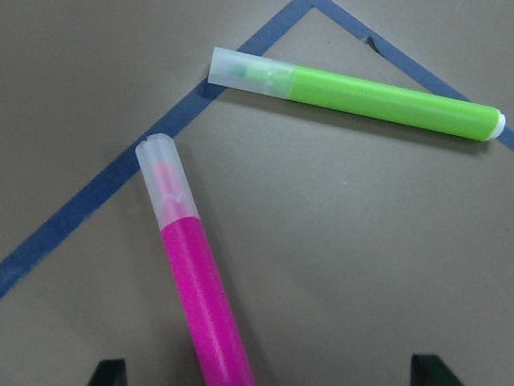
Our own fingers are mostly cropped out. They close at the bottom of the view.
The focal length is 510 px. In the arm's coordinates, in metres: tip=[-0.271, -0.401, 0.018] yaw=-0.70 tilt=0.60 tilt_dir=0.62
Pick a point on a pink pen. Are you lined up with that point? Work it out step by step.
Pink pen: pixel (209, 335)
Going straight down, the gripper lands at: (259, 378)
Offset right in the picture ~ -0.017 m
Offset up in the picture ~ 0.013 m
Picture right, in the arm's axes = (cos(yaw), sin(yaw)) = (cos(-0.70), sin(-0.70)) = (0.765, -0.644)
Picture up, in the arm's axes = (-sin(yaw), cos(yaw)) = (0.644, 0.765)
Move = offset right * picture right + offset up * picture up = -0.017 * (0.765, -0.644) + 0.013 * (0.644, 0.765) = (-0.005, 0.021) m
Target = tip + move = (-0.271, -0.401) + (-0.005, 0.021) = (-0.276, -0.380) m
Length of the move = sqrt((-0.005)**2 + 0.021**2) = 0.022 m
Lined up (within 0.02 m)? 0.022 >= 0.02, so no
